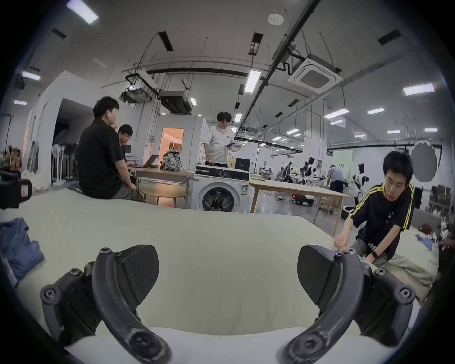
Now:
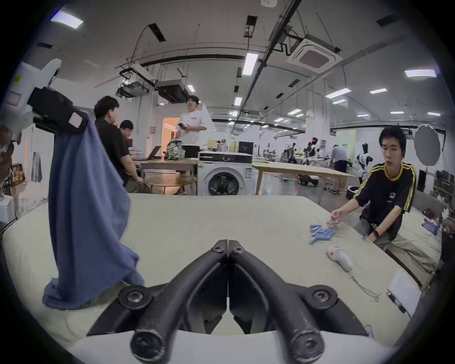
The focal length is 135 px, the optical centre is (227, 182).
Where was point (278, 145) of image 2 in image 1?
[274, 164]
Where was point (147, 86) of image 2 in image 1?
[151, 94]
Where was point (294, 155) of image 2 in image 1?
[290, 174]
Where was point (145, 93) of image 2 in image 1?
[148, 100]
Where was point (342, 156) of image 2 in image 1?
[338, 176]
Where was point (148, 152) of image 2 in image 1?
[145, 160]
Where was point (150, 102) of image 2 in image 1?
[152, 111]
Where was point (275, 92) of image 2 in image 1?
[274, 110]
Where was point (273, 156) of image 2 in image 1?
[269, 174]
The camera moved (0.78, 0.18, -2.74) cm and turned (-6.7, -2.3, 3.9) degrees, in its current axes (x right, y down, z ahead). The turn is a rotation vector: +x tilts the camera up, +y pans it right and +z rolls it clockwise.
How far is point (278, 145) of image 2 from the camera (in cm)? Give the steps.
Same point in image 1: (274, 164)
Lens distortion: small
With the camera's turn undone = (274, 164) rotated by (6.7, 2.3, -3.9) degrees = (279, 144)
Disparity in x = 279 - 278 = 1 px, too small to triangulate
Estimated depth: about 730.7 cm
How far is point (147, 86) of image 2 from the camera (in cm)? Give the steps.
Same point in image 1: (151, 94)
Lens distortion: too large to triangulate
Estimated depth: about 434.4 cm
